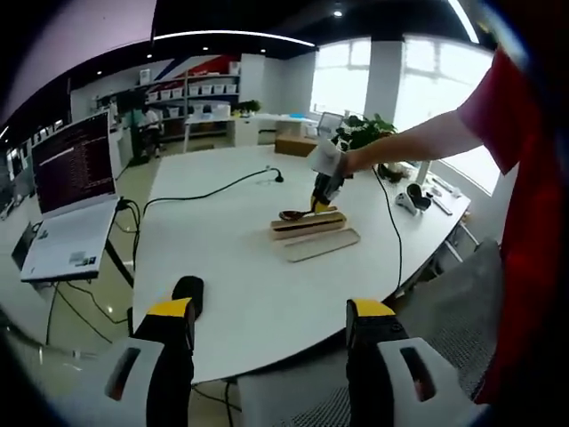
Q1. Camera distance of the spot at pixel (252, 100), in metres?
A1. 3.230 metres, roughly.

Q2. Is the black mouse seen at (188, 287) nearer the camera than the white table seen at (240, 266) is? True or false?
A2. True

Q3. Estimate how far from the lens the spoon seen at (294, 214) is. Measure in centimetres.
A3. Somewhere near 52.6 centimetres.

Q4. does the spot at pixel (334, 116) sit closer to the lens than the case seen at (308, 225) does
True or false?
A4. False

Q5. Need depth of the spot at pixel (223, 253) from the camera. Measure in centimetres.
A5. The spot at pixel (223, 253) sits about 43.6 centimetres away.

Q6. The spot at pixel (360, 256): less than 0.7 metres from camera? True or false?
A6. True

